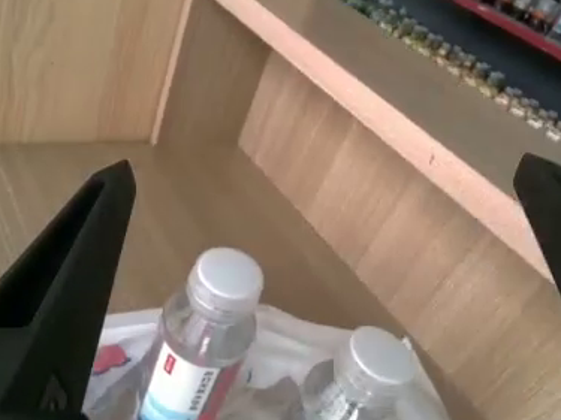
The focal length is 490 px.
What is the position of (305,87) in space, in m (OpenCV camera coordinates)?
(0.031, -0.156, 0.610)

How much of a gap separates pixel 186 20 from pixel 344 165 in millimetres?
250

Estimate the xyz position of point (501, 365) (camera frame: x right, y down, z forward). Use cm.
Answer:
(20.5, 14.5, 45.1)

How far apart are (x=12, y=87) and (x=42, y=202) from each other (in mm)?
129

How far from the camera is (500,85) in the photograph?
76.78 inches

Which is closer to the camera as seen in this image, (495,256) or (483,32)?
(495,256)

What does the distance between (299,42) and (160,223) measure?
9.94 inches

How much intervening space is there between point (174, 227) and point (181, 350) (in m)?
0.301

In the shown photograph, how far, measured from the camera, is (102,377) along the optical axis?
0.319 meters

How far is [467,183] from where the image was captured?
31.2 centimetres

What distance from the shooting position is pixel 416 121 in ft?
1.116

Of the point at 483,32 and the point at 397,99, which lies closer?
the point at 397,99

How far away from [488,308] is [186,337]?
0.321 meters

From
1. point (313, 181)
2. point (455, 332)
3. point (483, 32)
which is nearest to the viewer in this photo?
point (455, 332)

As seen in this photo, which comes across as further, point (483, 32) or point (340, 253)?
point (483, 32)

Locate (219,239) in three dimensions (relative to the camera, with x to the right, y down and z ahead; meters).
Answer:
(-0.070, 0.033, 0.545)

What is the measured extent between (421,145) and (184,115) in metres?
0.389

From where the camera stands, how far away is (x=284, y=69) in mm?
634

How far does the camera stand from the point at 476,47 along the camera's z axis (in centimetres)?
218.2

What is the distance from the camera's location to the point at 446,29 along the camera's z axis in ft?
7.496

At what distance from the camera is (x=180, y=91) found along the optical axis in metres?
0.614

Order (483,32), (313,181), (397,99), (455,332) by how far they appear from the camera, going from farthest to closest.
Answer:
(483,32) > (313,181) > (455,332) > (397,99)

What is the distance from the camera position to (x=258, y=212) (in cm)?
60.7
